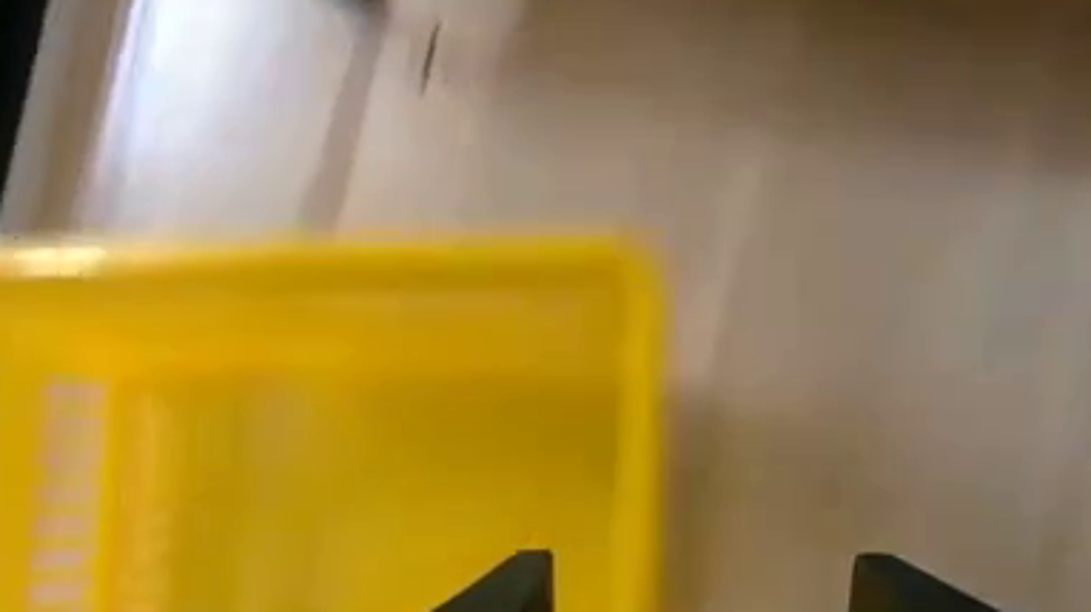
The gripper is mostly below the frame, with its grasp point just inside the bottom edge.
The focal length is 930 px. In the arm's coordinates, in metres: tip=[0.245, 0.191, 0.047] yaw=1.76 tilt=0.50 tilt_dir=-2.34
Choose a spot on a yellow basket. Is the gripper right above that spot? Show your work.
Yellow basket: pixel (232, 488)
Going straight down, the gripper lands at: (798, 559)
Offset right in the image: about -0.122 m
Offset up in the image: about 0.013 m
Image right, in the arm's axes = (cos(yaw), sin(yaw)) = (cos(1.76), sin(1.76)) = (-0.188, 0.982)
Image up, in the arm's axes = (-sin(yaw), cos(yaw)) = (-0.982, -0.188)
Move = offset right * image right + offset up * image up = -0.122 * (-0.188, 0.982) + 0.013 * (-0.982, -0.188) = (0.010, -0.122) m
New position = tip + move = (0.245, 0.191) + (0.010, -0.122) = (0.255, 0.069) m
Length of the move = sqrt(0.010^2 + (-0.122)^2) = 0.122 m
Lined up (within 0.02 m)? 0.122 >= 0.02, so no
